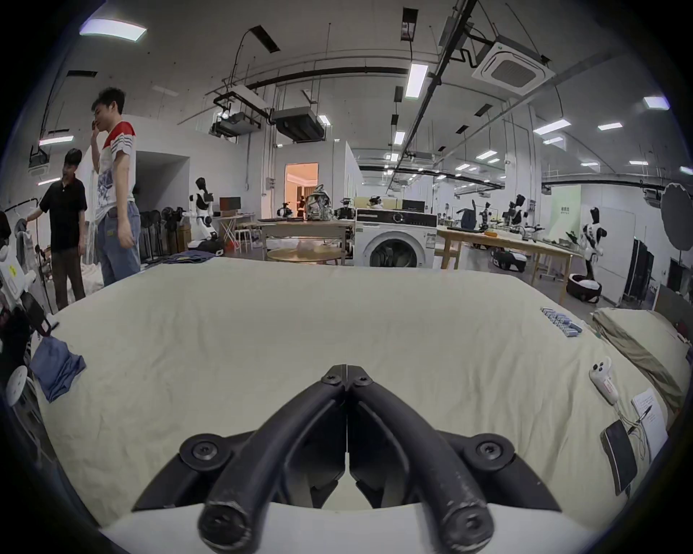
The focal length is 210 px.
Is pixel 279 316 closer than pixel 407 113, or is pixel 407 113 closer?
pixel 279 316

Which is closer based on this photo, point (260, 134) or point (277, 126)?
point (277, 126)

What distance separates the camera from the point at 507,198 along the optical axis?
4896 millimetres

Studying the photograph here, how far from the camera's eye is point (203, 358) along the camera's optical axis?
323mm

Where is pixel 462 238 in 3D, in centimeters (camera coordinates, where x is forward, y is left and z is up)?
(136.3, -87.2, 29.1)

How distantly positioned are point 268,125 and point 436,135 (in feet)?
22.234

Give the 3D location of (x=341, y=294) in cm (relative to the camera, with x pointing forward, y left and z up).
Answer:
(65.6, 1.6, -5.6)

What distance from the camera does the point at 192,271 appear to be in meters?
0.799

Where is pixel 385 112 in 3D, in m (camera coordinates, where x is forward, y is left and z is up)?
(6.392, -1.555, 6.586)

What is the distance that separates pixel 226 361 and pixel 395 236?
4.263ft

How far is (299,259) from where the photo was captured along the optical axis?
167.5 centimetres

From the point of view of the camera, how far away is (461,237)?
1364 mm

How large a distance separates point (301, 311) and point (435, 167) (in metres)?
8.926

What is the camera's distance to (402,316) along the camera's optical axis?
1.723 ft

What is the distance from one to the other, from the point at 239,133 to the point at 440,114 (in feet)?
24.120

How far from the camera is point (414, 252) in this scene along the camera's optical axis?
144.2 cm

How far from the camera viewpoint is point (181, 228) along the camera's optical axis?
366.5cm

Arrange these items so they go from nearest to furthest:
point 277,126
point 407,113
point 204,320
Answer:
1. point 204,320
2. point 277,126
3. point 407,113

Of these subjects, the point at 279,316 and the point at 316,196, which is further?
the point at 316,196

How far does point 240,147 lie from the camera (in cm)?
509.5

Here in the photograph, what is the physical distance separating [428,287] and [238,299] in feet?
2.180

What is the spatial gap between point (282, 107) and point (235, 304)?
7187 mm

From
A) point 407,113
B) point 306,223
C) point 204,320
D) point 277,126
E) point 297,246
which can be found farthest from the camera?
point 407,113
